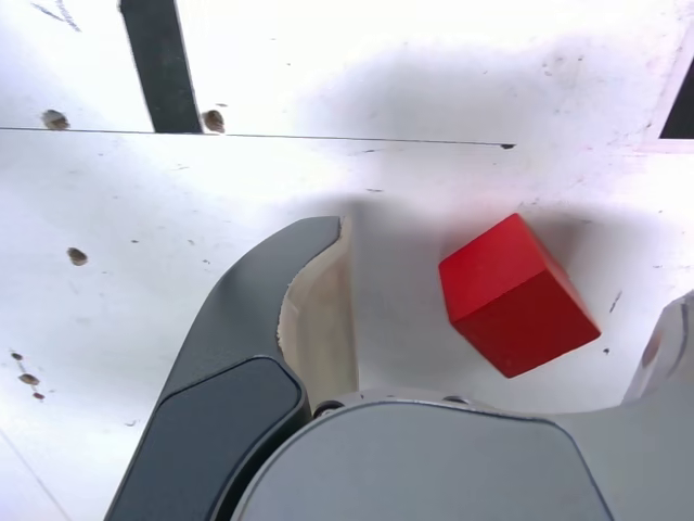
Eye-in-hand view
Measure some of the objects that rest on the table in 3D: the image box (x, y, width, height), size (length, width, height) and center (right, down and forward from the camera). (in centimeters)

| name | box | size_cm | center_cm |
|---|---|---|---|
| red cube | [439, 214, 162, 164] | [4.0, 3.8, 4.4] | [6.5, 1.1, 16.7] |

